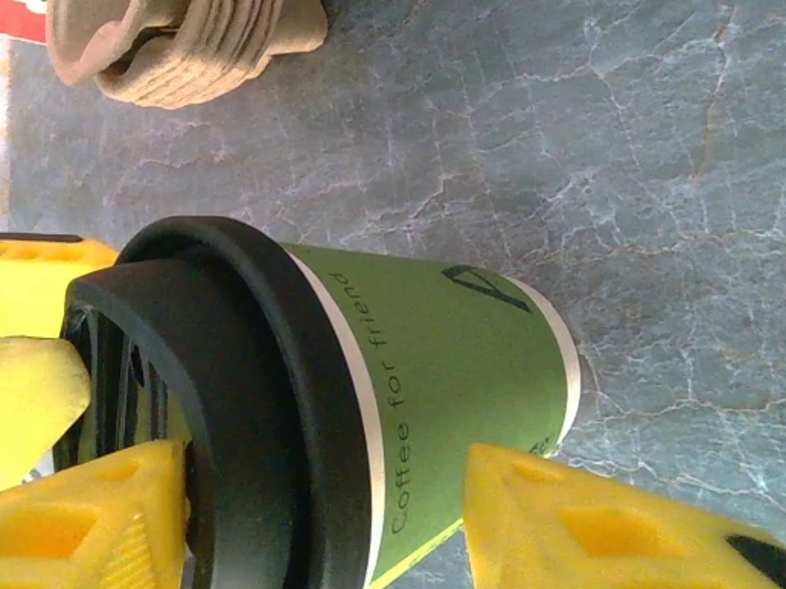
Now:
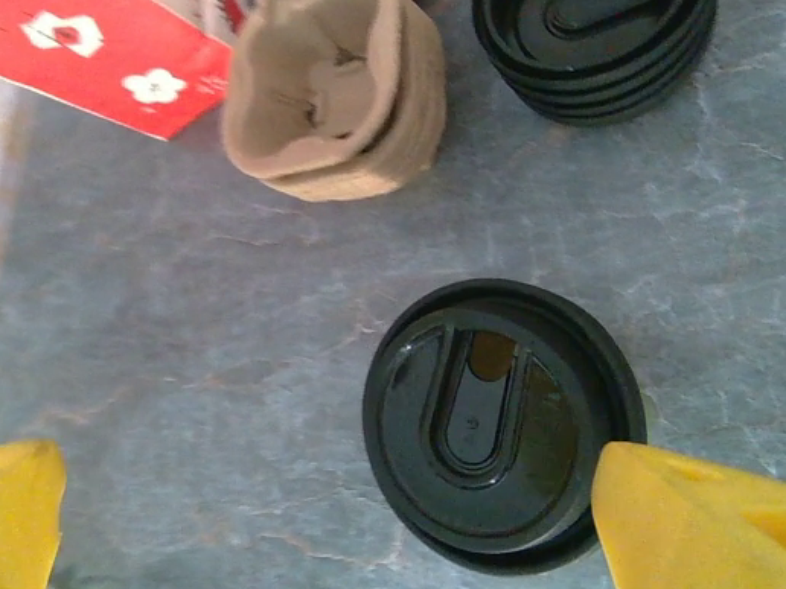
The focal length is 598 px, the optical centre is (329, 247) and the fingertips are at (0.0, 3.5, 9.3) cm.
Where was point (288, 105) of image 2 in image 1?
out of view
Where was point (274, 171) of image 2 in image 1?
[77, 76]
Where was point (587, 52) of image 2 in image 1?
out of view
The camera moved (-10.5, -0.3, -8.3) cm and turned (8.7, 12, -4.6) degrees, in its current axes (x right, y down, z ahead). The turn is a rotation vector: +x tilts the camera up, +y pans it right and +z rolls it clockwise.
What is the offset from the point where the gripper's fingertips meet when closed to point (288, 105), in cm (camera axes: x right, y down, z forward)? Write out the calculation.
Match in image 1: out of view, so can't triangulate
Estimated depth ≈ 32.5 cm
Right of the camera = (x - centre x) · depth / focal length = (288 - 329) · 32.5 / 598 = -2.2 cm
Down from the camera = (y - centre y) · depth / focal length = (105 - 247) · 32.5 / 598 = -7.7 cm
Offset = (right, down, depth) - fingertips = (-2.2, -7.7, 32.5) - (0.0, 3.5, 9.3) = (-2.2, -11.2, 23.2) cm
Between the fingers? no
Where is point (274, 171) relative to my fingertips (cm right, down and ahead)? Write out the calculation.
Match in image 1: (77, 76)
Lens distortion: small
Without the rotation = (77, 76) rotated by (-8.7, -12, 4.6) degrees = (-62, 131)
Disparity in x = -62 - 274 = -336 px
Pixels from centre = -62 - 329 = -391 px
Depth = (focal length · move right - pixels from centre · move ahead) / disparity = (598 · (-10.5) - (-391) · (-8.3)) / (-336) = (-6279 - 3245.3) / (-336) = -9524.3 / (-336) = 28.3 cm
Right of the camera = (x - centre x) · depth / focal length = (274 - 329) · 28.3 / 598 = -2.6 cm
Down from the camera = (y - centre y) · depth / focal length = (171 - 247) · 28.3 / 598 = -3.6 cm
Offset = (right, down, depth) - fingertips = (-2.6, -3.6, 28.3) - (0.0, 3.5, 9.3) = (-2.6, -7.1, 19.0) cm
Between the fingers? no
